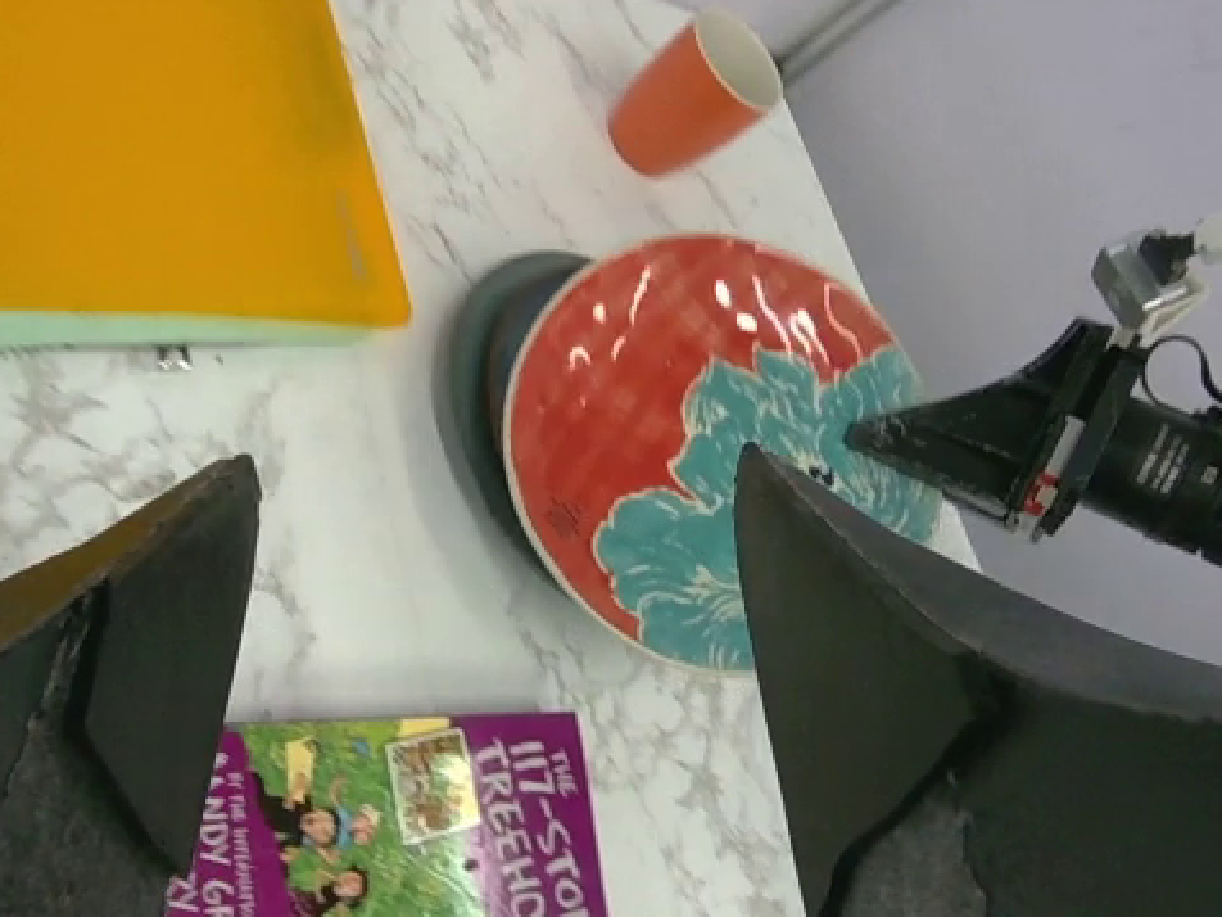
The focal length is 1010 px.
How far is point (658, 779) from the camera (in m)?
0.506
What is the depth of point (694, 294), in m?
0.523
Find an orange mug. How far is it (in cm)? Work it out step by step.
Pixel: (709, 83)
Endpoints: (630, 166), (757, 39)
Span in pixels = sqrt((757 - 630)^2 + (166 - 39)^2) = 180 px
Real span ≈ 12.3 cm
Depth = focal length * real span / span in pixels = 1010 * 12.3 / 180 = 69.0 cm
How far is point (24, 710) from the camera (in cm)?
7.8
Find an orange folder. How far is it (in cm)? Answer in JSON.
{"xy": [111, 96], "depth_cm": 46.8}
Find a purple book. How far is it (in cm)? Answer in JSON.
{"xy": [363, 841], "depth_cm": 38.0}
